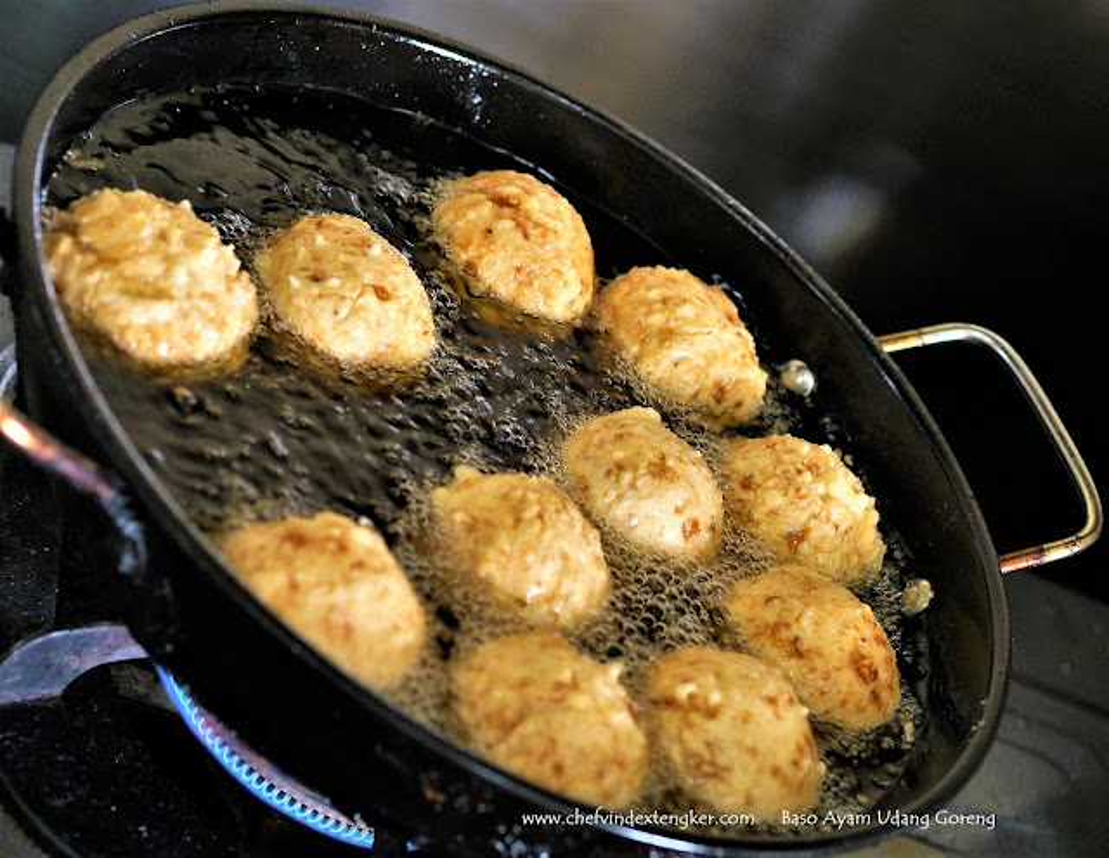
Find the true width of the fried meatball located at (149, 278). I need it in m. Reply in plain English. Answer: A gripper closing on the fried meatball located at (149, 278) needs an opening of about 0.035m.
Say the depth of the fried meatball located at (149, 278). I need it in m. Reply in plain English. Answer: The distance between the lens and the fried meatball located at (149, 278) is 0.362m.
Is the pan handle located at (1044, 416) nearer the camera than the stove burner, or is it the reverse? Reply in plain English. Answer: For the pan handle located at (1044, 416) versus the stove burner, closer to the camera is the stove burner.
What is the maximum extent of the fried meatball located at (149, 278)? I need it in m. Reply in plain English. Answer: Judging from the image, the fried meatball located at (149, 278) is about 0.051m long.
